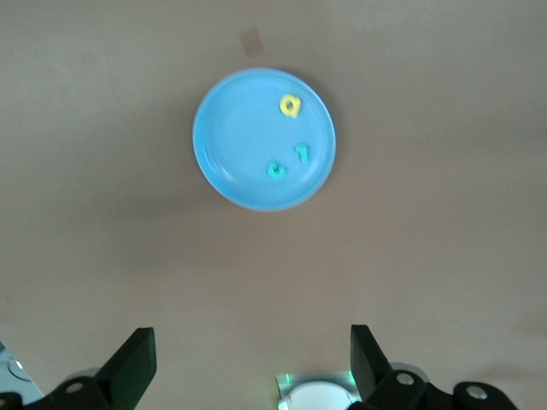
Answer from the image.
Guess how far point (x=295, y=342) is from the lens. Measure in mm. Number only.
658
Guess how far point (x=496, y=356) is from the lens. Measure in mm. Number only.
640
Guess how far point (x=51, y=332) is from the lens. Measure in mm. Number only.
695
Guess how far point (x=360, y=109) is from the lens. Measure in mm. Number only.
453
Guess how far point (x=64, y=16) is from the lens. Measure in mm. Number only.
423
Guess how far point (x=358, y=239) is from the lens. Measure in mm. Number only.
544
